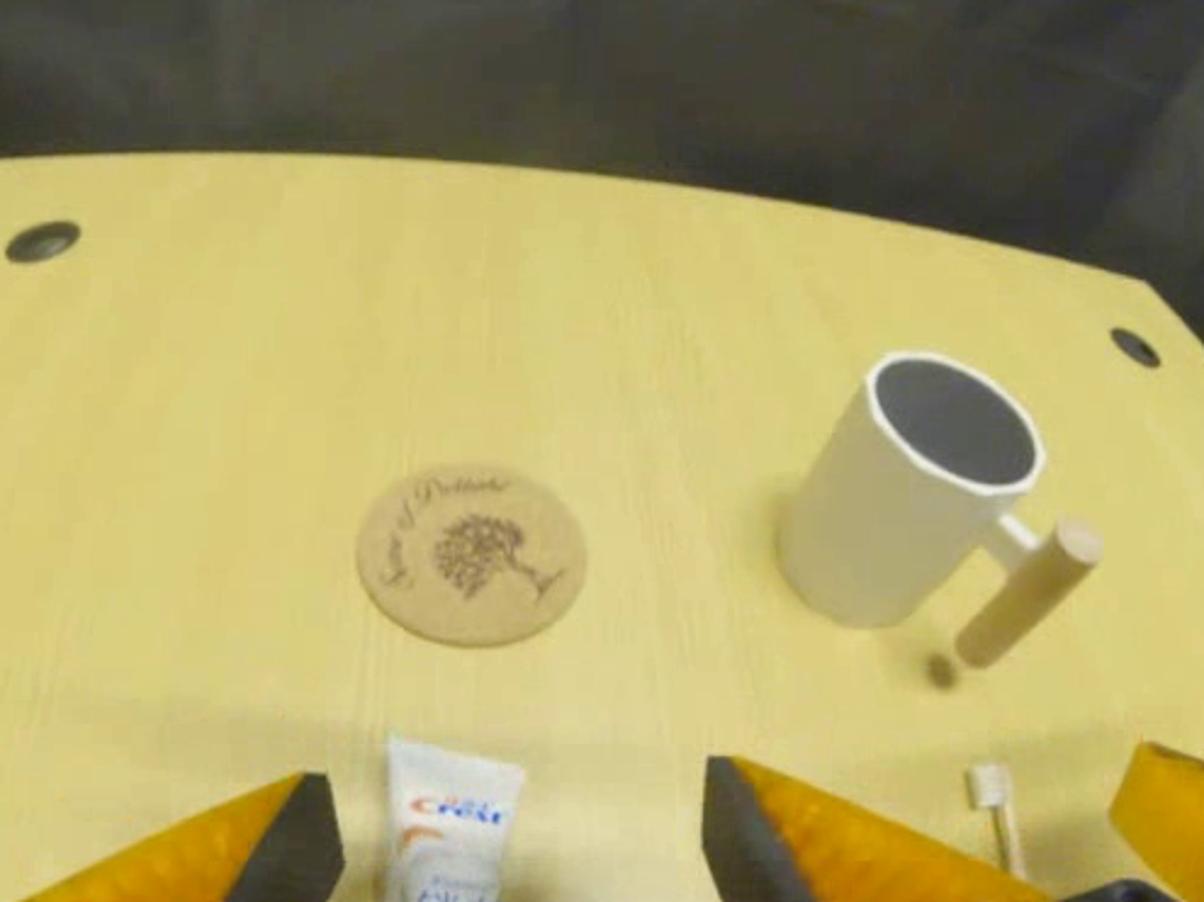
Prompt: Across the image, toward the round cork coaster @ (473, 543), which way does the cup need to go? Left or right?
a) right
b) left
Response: b

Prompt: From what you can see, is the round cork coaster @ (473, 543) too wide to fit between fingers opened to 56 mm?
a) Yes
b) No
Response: a

